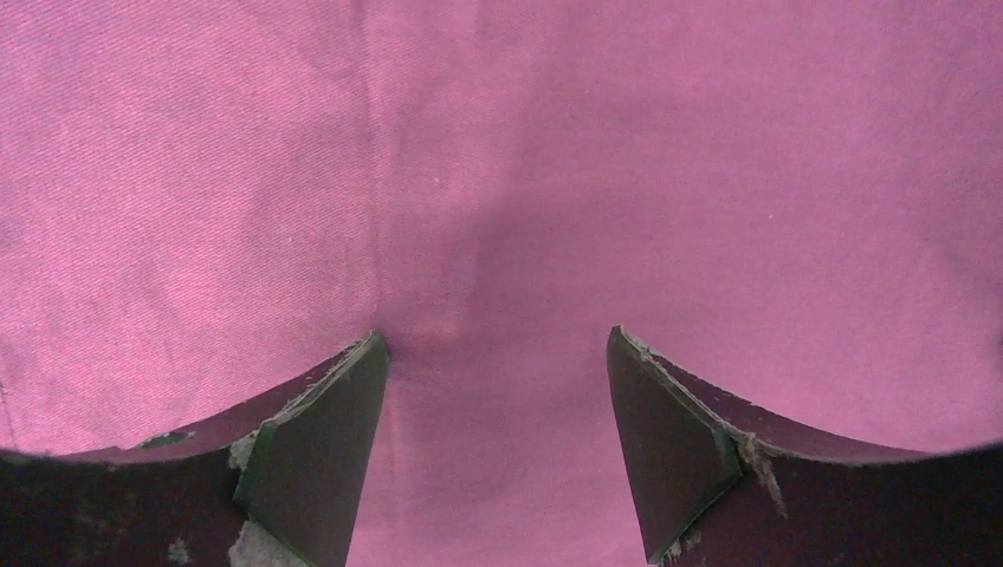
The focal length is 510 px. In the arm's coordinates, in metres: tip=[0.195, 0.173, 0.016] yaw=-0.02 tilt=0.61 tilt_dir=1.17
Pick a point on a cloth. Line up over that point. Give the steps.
Cloth: pixel (489, 177)
Where the gripper would land: (486, 331)
Offset right in the image ≈ 0.001 m
Offset up in the image ≈ 0.047 m
Image right, in the arm's axes = (cos(yaw), sin(yaw)) = (cos(-0.02), sin(-0.02)) = (1.000, -0.020)
Image up, in the arm's axes = (-sin(yaw), cos(yaw)) = (0.020, 1.000)
Move = offset right × image right + offset up × image up = 0.001 × (1.000, -0.020) + 0.047 × (0.020, 1.000) = (0.002, 0.047) m
New position = tip + move = (0.195, 0.173) + (0.002, 0.047) = (0.197, 0.220) m
Length of the move = √(0.002² + 0.047²) = 0.047 m
Lined up before moving (within 0.02 m)? 0.047 ≥ 0.02, so no
